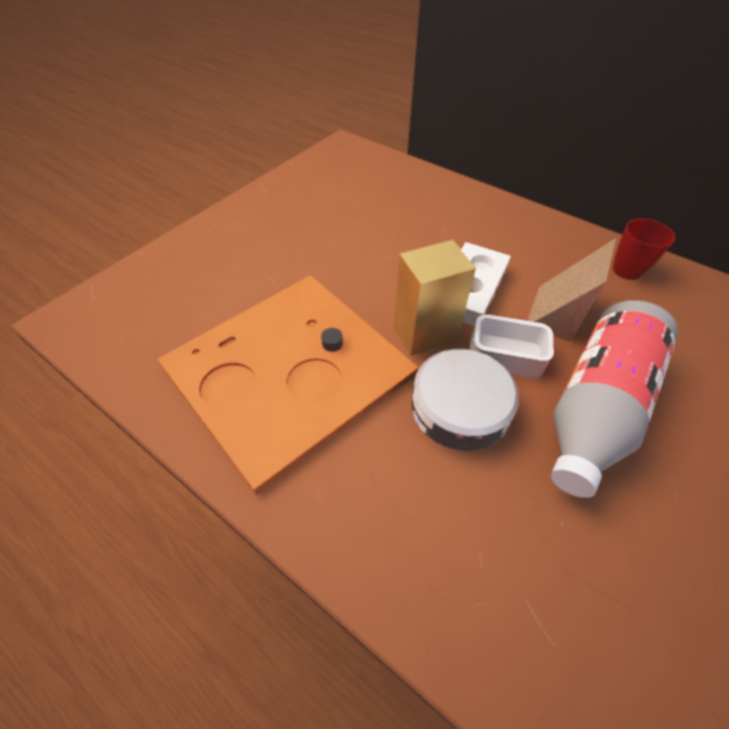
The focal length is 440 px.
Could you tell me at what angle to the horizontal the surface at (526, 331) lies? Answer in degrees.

89

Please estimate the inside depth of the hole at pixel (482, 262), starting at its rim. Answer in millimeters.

11

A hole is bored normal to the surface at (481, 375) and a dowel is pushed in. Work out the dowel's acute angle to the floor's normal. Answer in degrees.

0

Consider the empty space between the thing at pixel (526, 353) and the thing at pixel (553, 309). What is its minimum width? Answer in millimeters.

17

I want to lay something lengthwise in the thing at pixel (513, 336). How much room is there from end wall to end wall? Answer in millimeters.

61

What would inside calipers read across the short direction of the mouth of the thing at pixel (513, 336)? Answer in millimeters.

37

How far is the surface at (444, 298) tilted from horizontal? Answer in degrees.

90

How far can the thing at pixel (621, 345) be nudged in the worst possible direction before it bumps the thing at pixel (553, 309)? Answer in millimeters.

12

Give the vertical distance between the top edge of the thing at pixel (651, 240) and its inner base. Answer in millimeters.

50

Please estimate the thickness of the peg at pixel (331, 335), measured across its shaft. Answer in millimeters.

20

